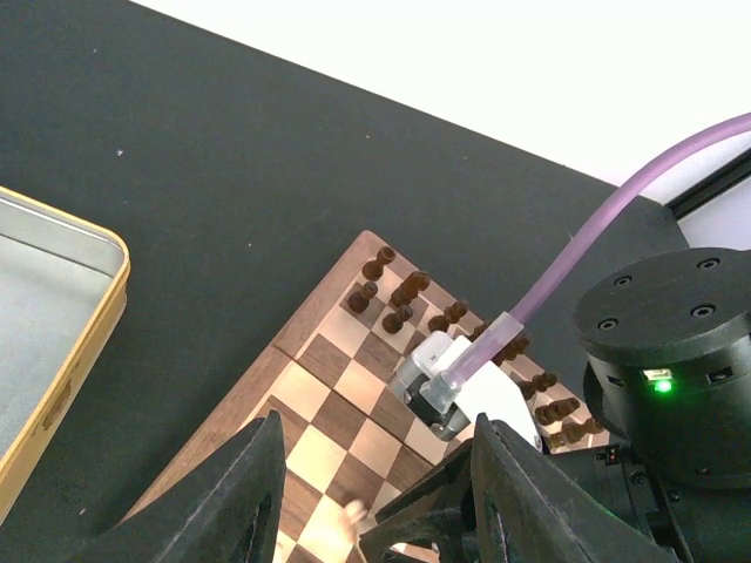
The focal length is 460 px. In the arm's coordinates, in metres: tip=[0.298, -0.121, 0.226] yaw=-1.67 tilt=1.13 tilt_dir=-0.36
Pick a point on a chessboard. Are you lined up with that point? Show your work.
Chessboard: at (356, 445)
Spot straight below the gripper: (197, 541)
Gap right in the picture: about 0.083 m
Gap up in the picture: about 0.058 m
Picture right, in the arm's axes = (cos(yaw), sin(yaw)) = (cos(-1.67), sin(-1.67)) = (-0.099, -0.995)
Picture up, in the arm's axes = (-sin(yaw), cos(yaw)) = (0.995, -0.099)
Move = gap right * picture right + gap up * picture up = 0.083 * (-0.099, -0.995) + 0.058 * (0.995, -0.099) = (0.049, -0.088) m
Target = tip + move = (0.298, -0.121) + (0.049, -0.088) = (0.347, -0.209) m
Length of the move = sqrt(0.049^2 + (-0.088)^2) = 0.101 m
Lined up (within 0.02 m)? 0.101 >= 0.02, so no
